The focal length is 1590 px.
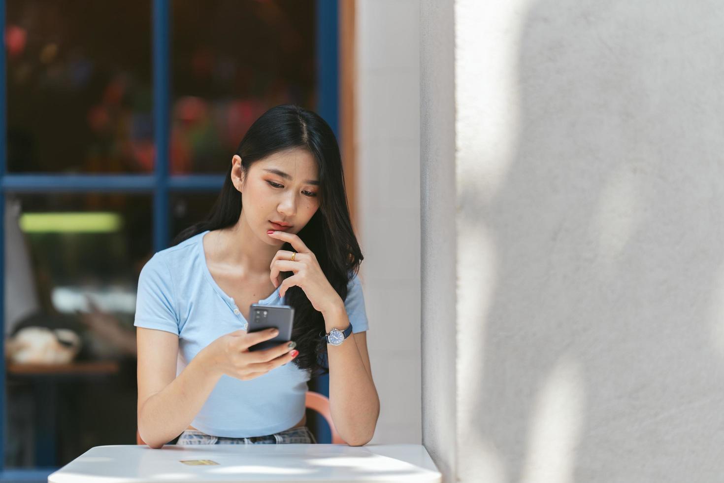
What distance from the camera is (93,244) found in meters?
6.07

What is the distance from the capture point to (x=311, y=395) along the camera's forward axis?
4535mm

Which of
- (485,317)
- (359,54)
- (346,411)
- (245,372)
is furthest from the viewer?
(359,54)

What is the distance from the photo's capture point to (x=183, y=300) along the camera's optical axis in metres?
3.67

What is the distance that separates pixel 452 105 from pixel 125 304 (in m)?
3.80

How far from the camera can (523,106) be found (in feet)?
7.93

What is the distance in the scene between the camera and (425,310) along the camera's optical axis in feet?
10.3

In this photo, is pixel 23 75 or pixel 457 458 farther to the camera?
pixel 23 75

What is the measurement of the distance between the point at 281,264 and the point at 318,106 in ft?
8.71

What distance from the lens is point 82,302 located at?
6.04 meters

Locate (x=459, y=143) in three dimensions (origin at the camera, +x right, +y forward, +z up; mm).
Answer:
(147, 2402, 148)

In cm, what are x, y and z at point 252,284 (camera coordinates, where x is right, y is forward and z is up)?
(-26, 385, -10)

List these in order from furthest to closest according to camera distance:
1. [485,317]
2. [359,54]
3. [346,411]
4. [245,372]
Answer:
[359,54] → [346,411] → [245,372] → [485,317]

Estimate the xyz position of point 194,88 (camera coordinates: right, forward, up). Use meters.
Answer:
(-0.64, 6.06, 0.58)

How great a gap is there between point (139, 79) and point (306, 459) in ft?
11.3

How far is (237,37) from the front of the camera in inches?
243

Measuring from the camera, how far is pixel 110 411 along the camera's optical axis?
6039 mm

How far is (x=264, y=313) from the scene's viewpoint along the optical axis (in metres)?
2.73

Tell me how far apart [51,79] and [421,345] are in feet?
10.4

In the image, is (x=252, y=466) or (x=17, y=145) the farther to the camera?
(x=17, y=145)

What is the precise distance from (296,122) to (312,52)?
2473mm

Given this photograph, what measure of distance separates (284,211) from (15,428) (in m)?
2.82

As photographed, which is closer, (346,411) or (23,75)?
(346,411)
